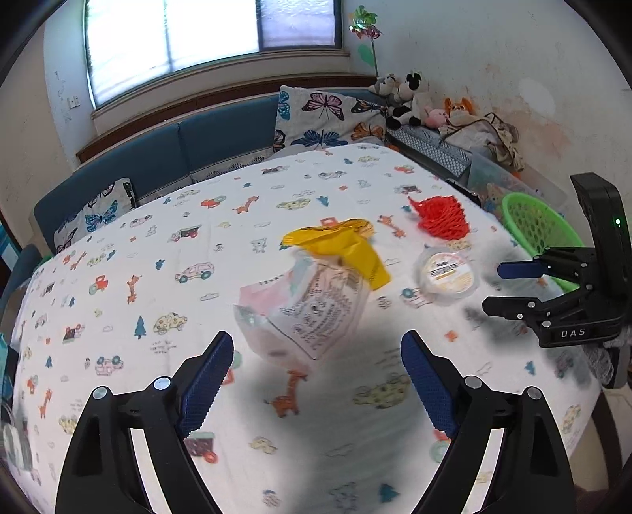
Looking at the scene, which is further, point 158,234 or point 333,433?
point 158,234

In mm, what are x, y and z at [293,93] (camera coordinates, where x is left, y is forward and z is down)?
(103, 924, -827)

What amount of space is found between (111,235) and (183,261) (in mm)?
236

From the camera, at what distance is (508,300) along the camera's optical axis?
0.494 ft

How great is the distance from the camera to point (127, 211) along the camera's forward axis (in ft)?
2.735

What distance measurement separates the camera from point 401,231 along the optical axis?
1.015ft

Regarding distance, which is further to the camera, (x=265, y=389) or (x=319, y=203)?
(x=319, y=203)

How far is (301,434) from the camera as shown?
15.8 centimetres

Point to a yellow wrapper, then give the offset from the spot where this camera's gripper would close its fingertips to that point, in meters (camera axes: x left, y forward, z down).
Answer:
(340, 245), offset (-0.021, 0.075, -0.055)

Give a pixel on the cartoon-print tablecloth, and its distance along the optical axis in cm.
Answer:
(158, 257), 29.5 cm

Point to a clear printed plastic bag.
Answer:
(304, 308)

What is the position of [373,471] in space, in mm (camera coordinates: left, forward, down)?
(-44, 134, 153)

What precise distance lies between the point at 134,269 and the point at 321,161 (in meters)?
0.393

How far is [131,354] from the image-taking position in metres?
0.200

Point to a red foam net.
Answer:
(441, 218)

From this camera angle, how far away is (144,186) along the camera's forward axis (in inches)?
36.45

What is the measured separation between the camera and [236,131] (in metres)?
0.976

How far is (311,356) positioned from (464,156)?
107.5 centimetres

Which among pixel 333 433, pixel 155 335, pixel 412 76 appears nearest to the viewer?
pixel 333 433

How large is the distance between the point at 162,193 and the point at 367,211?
1093 millimetres

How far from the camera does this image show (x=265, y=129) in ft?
3.331

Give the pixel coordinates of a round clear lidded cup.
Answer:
(446, 275)
